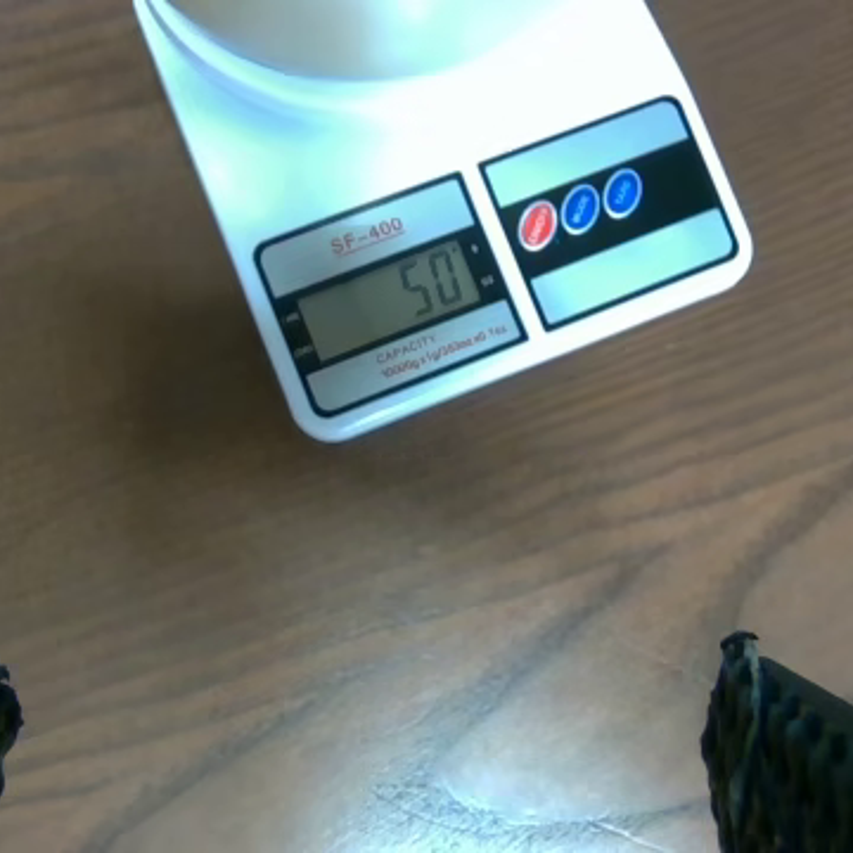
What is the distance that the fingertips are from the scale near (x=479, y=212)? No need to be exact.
17 cm.

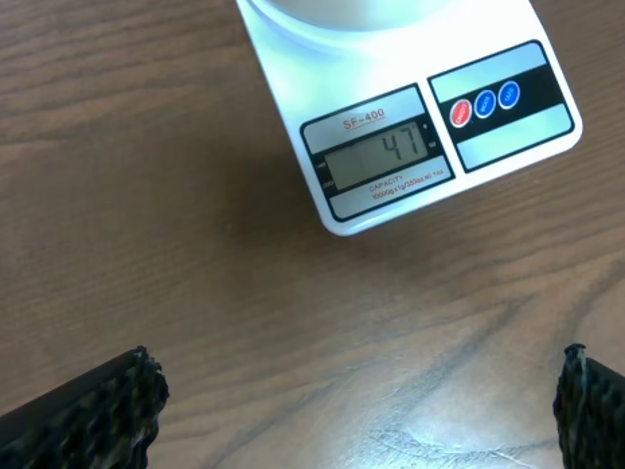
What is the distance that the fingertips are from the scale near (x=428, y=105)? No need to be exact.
17 cm.

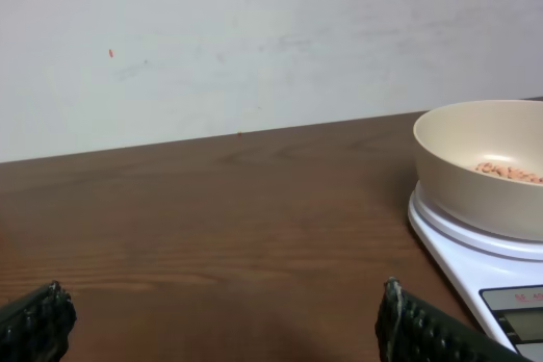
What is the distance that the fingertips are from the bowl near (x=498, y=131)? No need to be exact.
37 cm.

